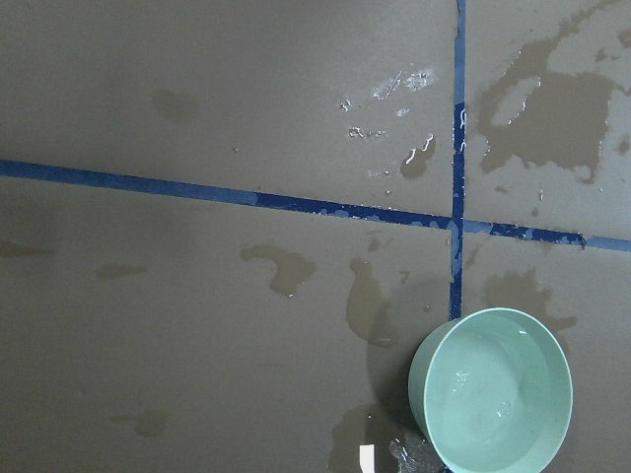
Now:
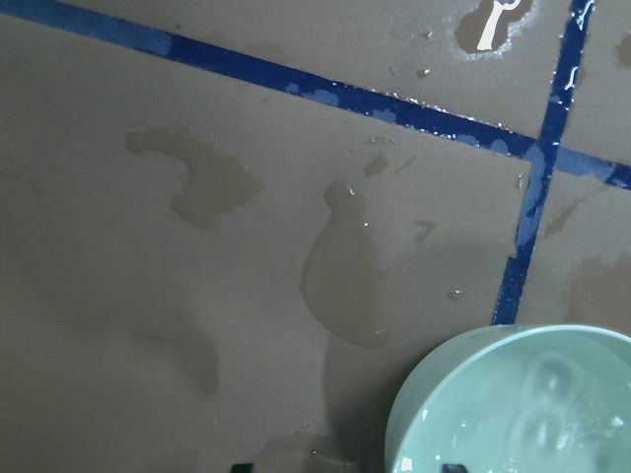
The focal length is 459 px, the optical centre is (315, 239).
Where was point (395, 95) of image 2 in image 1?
[376, 206]
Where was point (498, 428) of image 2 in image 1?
[465, 378]
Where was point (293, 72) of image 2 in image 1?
[322, 203]
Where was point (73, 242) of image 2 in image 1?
[219, 317]
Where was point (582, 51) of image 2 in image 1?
[464, 168]
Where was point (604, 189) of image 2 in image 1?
[490, 238]
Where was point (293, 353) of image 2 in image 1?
[348, 358]
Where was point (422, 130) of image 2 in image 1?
[393, 222]
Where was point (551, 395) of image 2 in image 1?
[487, 351]
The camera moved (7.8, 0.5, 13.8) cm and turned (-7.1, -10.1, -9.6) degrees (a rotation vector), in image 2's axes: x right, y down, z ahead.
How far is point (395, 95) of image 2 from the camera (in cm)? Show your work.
Same point in image 1: (376, 206)
Lens distortion: small
Without the rotation = (376, 206) rotated by (7.1, 10.1, 9.6) degrees = (473, 164)
Parallax in x = 473 − 395 = 78 px
Pixels from centre = 473 − 315 = 158 px
Depth = (focal length × move right − pixels from centre × move ahead) / parallax = (459 × 7.8 − 158 × 13.8) / 78 = (3580.2 − 2180.4) / 78 = 1399.8 / 78 = 17.9 cm
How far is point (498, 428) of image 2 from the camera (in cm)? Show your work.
Same point in image 1: (465, 378)
Lens distortion: small
Without the rotation = (465, 378) rotated by (7.1, 10.1, 9.6) degrees = (531, 356)
Parallax in y = 356 − 428 = -72 px
Pixels from centre = 356 − 239 = 117 px
Depth = (focal length × move down − pixels from centre × move ahead) / parallax = (459 × 0.5 − 117 × 13.8) / (-72) = (229.5 − 1614.6) / (-72) = -1385.1 / (-72) = 19.2 cm
